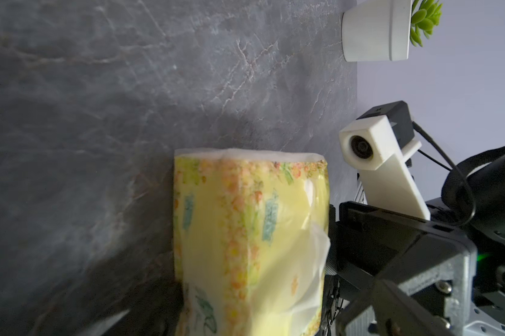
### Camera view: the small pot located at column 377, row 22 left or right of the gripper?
right

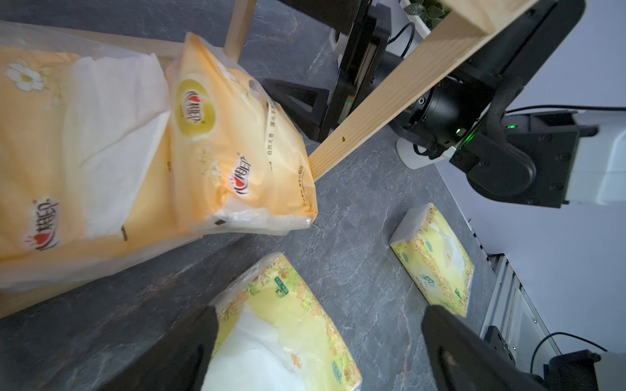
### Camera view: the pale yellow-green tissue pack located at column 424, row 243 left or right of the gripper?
right

